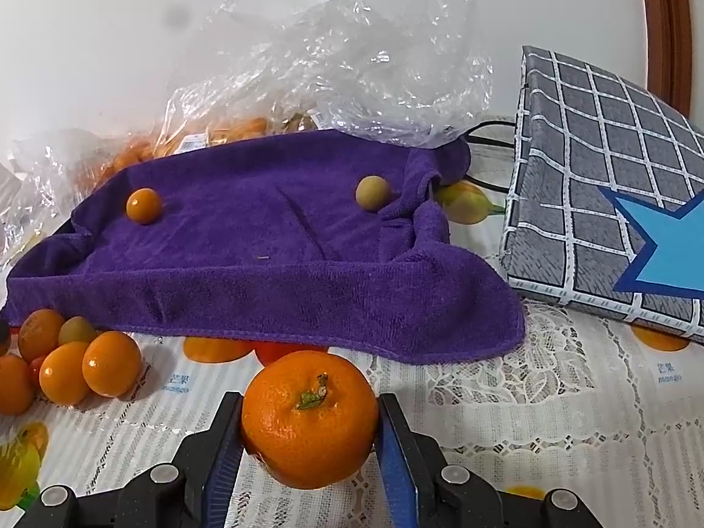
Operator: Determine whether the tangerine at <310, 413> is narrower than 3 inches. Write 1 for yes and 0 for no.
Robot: 1
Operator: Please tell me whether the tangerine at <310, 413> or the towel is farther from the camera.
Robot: The towel.
